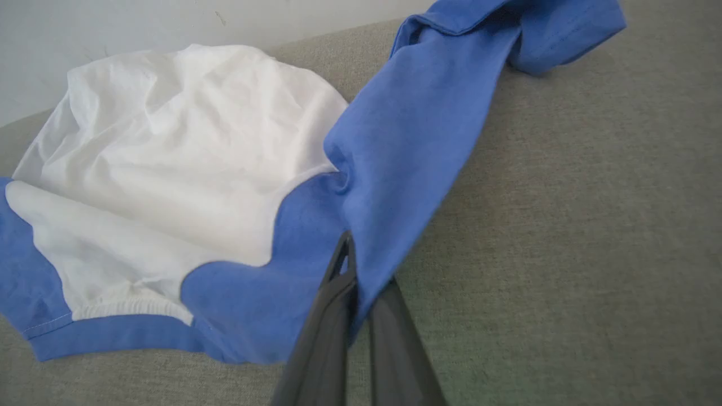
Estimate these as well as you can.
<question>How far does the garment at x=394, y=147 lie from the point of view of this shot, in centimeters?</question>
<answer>The camera is 12.1 cm from the garment at x=394, y=147.</answer>
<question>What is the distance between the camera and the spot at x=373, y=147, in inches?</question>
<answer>Roughly 4.7 in.</answer>
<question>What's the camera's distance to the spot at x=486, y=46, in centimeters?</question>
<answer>About 18.1 cm.</answer>
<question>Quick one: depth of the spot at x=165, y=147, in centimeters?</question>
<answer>It's roughly 21.2 cm from the lens.</answer>
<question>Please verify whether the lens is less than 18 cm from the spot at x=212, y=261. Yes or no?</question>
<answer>yes</answer>
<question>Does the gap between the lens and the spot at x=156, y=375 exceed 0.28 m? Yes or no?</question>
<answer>no</answer>
